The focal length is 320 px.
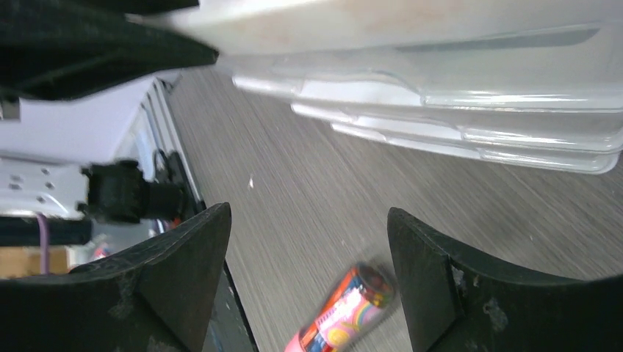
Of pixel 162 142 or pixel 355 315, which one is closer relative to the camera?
pixel 355 315

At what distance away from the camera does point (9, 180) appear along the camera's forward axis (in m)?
0.360

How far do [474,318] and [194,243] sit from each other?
8.4 centimetres

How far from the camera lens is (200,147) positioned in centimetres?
52.7

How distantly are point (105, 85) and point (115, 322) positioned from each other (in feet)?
0.418

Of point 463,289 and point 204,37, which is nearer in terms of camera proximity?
point 463,289

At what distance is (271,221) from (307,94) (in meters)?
0.234

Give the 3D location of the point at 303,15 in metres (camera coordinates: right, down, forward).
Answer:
(-0.004, -0.055, 0.107)

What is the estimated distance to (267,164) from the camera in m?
0.416

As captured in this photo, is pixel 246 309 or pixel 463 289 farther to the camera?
pixel 246 309

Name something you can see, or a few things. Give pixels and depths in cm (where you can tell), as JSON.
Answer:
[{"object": "trays", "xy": [441, 88]}, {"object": "pink colourful tube", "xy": [345, 309], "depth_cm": 26.3}]

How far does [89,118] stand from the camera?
674mm

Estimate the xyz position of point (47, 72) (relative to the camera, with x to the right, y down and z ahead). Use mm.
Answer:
(-111, -44, 131)

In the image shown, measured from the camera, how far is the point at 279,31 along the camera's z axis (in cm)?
12.1

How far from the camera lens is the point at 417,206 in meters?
0.282

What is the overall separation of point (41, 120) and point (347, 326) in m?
0.723

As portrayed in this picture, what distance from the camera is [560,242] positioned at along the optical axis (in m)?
0.215

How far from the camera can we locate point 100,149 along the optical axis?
73.5 cm
